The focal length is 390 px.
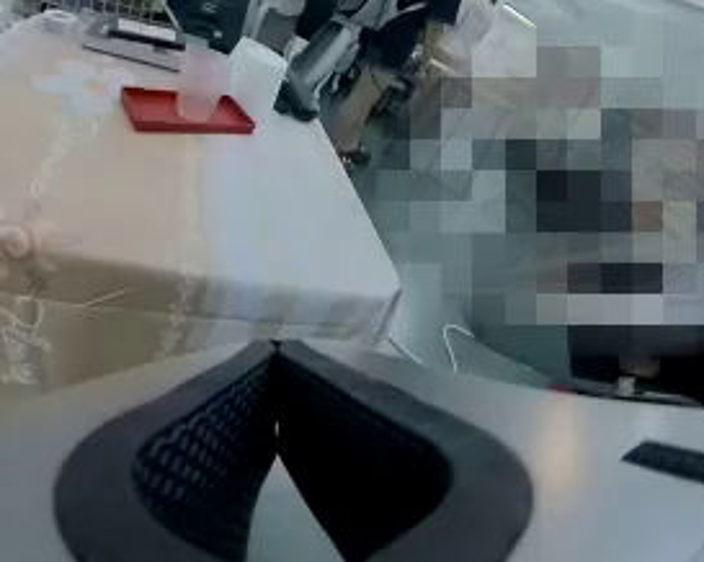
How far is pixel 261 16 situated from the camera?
2.742 m

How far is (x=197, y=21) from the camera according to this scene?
2205mm

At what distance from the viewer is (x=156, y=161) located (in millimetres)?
403

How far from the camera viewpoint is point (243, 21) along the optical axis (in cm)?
236.9

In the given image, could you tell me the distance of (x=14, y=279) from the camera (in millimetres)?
266

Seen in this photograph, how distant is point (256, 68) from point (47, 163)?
369 mm

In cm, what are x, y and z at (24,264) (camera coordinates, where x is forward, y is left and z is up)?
(26.0, 26.8, -0.4)

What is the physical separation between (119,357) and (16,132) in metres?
0.275

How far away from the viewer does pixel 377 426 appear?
3.31 inches

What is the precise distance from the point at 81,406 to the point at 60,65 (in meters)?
0.627

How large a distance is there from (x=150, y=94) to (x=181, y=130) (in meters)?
0.098

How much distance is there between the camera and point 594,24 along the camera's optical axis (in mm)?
3790

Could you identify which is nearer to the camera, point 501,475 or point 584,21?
point 501,475

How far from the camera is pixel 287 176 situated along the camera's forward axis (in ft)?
1.704

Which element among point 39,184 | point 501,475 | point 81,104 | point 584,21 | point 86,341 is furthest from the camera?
point 584,21

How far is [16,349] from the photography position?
32.2 centimetres

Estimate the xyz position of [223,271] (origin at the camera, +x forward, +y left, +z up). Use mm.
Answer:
(348, 116, 5)

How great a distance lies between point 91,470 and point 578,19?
226.26 inches

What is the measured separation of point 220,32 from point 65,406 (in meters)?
3.062

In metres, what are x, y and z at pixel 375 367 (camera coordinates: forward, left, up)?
(0.102, -0.006, -0.022)

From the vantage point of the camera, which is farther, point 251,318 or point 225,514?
point 251,318

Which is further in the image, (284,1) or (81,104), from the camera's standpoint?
(284,1)

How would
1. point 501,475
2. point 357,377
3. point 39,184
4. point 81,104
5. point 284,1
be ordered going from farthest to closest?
point 284,1 → point 81,104 → point 39,184 → point 357,377 → point 501,475
